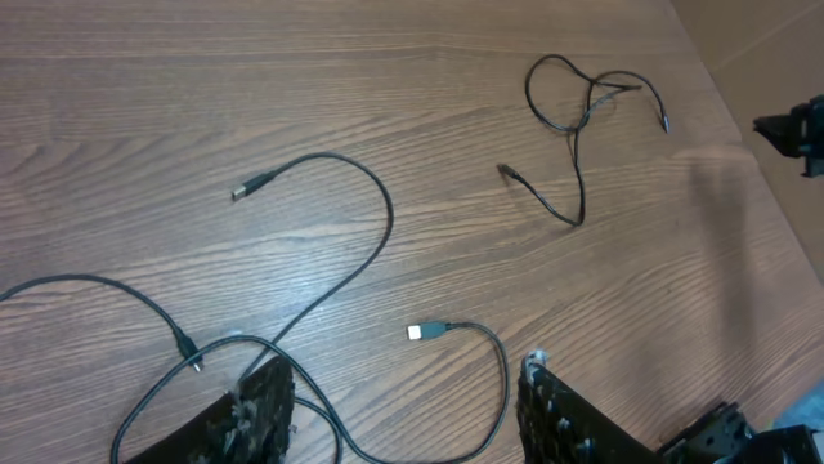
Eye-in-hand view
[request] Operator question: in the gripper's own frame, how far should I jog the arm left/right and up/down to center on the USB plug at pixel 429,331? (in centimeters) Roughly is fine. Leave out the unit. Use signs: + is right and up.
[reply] (2, -21)
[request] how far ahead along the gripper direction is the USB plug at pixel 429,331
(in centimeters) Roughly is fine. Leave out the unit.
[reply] 28
